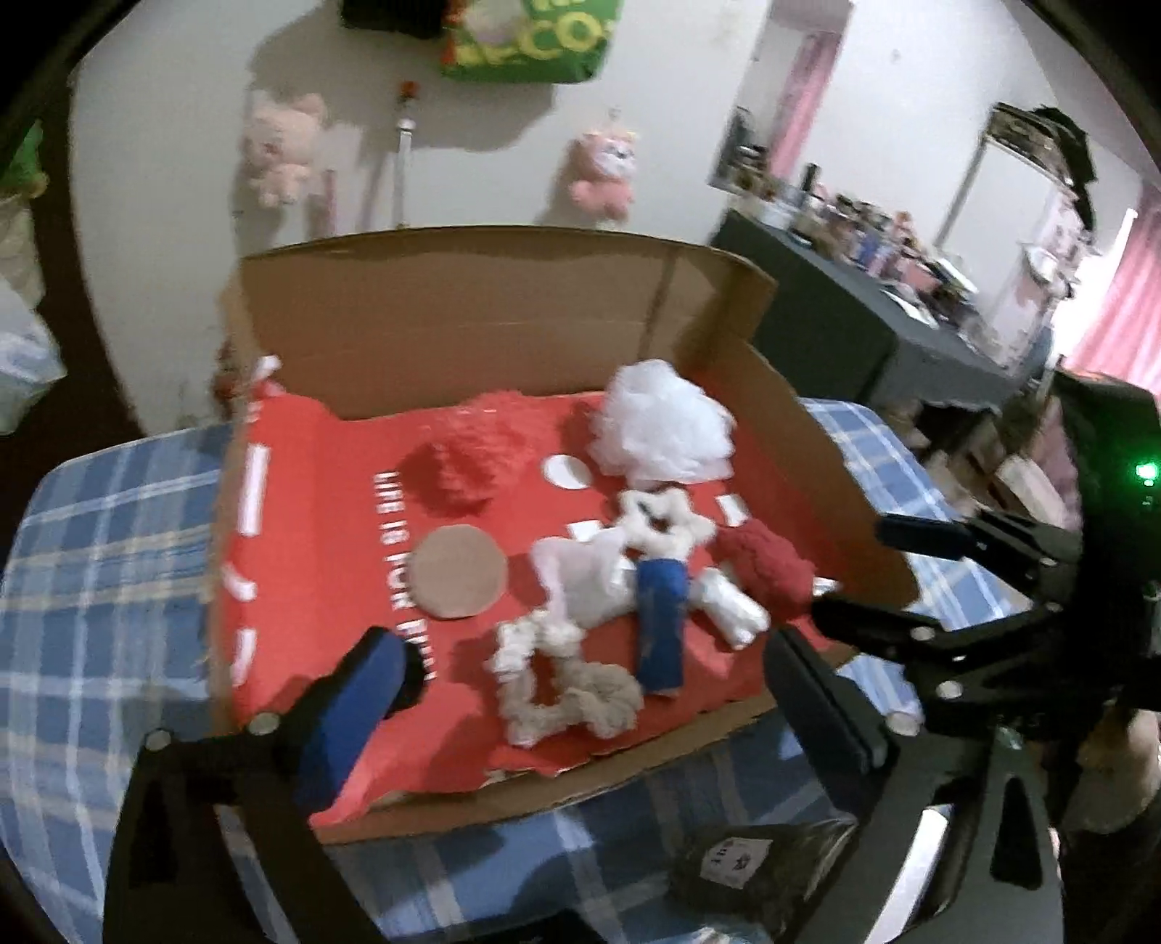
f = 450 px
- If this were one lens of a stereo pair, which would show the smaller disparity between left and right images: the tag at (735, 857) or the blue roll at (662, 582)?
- The blue roll.
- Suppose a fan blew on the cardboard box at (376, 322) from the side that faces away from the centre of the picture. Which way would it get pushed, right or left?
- Right.
